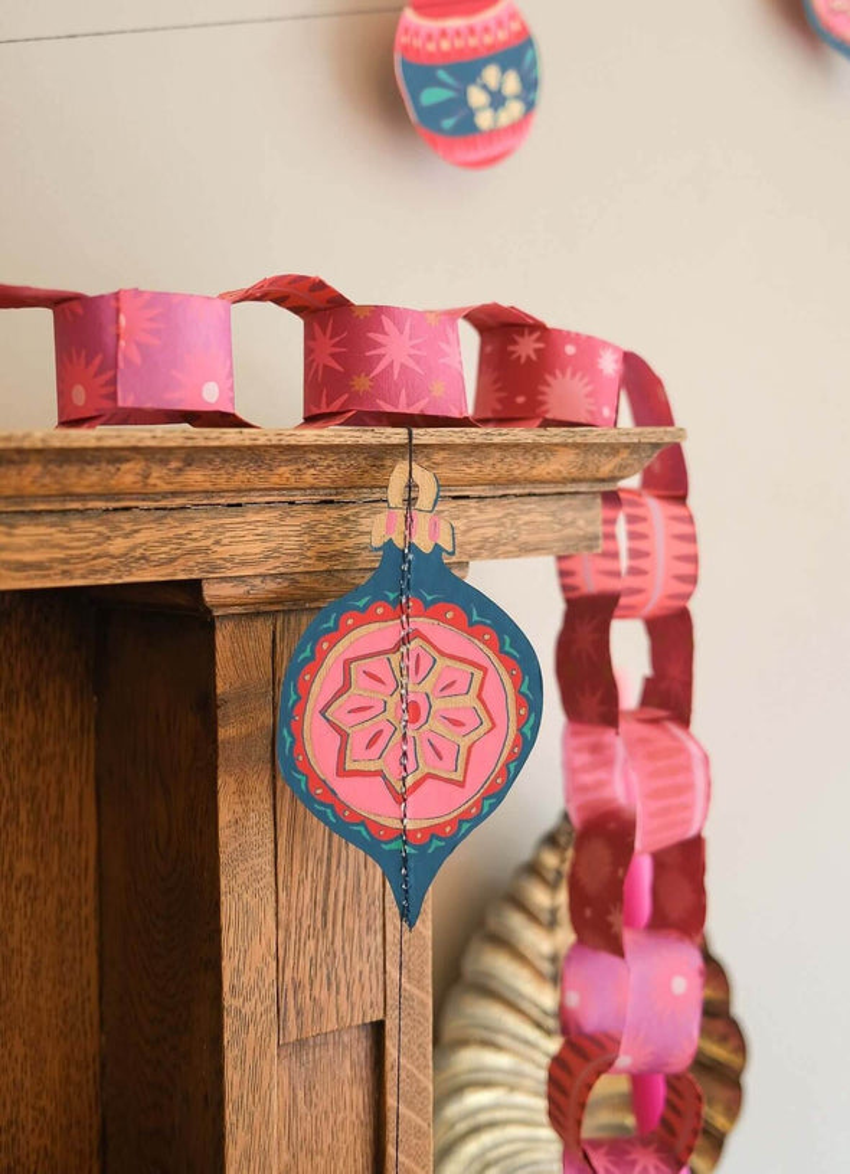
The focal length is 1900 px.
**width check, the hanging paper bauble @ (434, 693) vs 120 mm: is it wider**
no

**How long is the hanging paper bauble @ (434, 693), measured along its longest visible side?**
135 mm

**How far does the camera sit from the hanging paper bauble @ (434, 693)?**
573 mm

